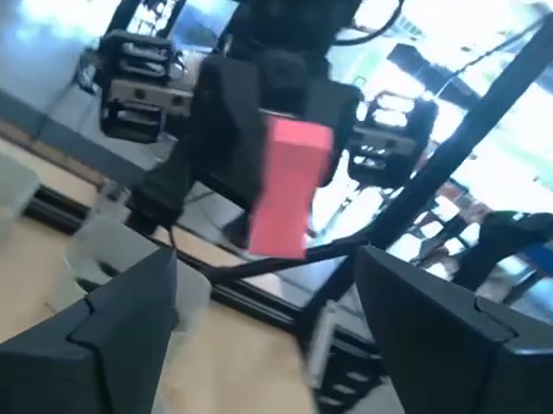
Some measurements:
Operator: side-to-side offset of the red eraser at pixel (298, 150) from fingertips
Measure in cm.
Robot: 1.4cm right, roughly.
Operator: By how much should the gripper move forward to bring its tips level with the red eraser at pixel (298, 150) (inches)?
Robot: The red eraser at pixel (298, 150): 1.7in.
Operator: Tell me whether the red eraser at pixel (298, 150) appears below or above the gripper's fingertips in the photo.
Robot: In the photo, the red eraser at pixel (298, 150) is above the gripper's fingertips.
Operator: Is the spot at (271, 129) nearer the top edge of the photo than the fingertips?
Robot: Yes.
